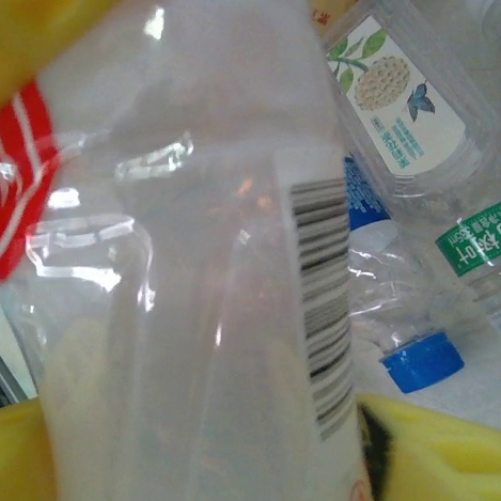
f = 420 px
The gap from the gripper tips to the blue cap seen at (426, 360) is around 12.7 centimetres.
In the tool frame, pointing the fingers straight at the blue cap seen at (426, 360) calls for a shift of 9.4 centimetres to the right and 4.5 centimetres down.
